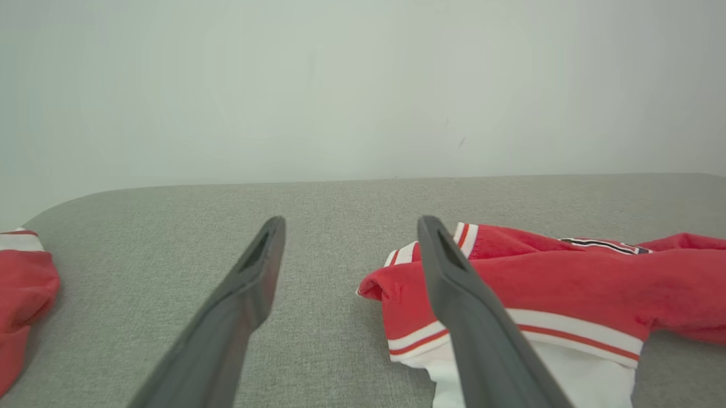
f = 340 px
the spot at column 31, row 321 distance to camera: 21cm.
the garment at column 565, row 286 distance to camera: 21cm.
viewer distance to the spot at column 203, row 256: 29cm.
the spot at column 259, row 138 depth: 55cm.
distance camera to the spot at column 698, row 190: 48cm.
lens-to-spot at column 143, row 266 distance: 28cm.
